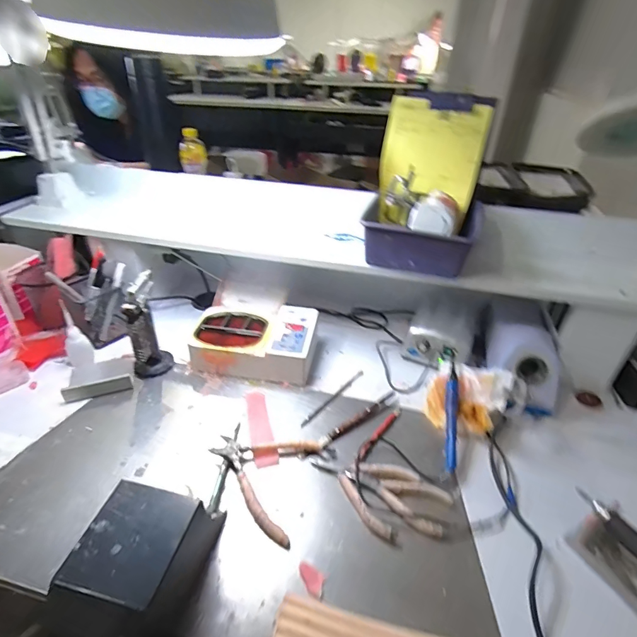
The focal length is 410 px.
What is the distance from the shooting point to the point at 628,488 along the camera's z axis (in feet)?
1.624

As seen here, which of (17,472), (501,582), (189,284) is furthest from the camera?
(189,284)

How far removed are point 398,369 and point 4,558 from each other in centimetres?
53.2

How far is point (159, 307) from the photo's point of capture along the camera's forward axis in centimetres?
78.8

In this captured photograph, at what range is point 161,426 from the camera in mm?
550

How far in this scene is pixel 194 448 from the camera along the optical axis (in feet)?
1.708

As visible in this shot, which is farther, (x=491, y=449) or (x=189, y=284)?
(x=189, y=284)

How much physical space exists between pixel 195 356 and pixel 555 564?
520mm

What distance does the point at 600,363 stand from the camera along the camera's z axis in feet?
2.007

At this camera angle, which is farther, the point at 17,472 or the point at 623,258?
the point at 623,258

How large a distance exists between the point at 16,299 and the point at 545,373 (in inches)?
33.12

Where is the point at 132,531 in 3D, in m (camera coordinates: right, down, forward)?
(-0.158, 0.182, 0.347)

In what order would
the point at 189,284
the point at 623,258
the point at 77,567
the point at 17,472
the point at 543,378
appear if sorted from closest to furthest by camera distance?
the point at 77,567 → the point at 17,472 → the point at 543,378 → the point at 623,258 → the point at 189,284

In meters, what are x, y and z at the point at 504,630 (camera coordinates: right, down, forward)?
(0.168, 0.282, 0.368)

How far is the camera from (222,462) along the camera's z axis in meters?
0.491

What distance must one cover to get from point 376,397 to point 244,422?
0.196 metres

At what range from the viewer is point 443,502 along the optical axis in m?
0.462

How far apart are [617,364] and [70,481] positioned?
2.465ft

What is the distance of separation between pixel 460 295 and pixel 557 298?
17.5cm

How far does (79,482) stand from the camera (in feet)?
1.553

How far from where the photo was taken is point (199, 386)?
616mm

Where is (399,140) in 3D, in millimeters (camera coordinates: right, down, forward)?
(132, -290, 665)

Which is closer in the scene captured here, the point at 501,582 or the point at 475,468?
the point at 501,582
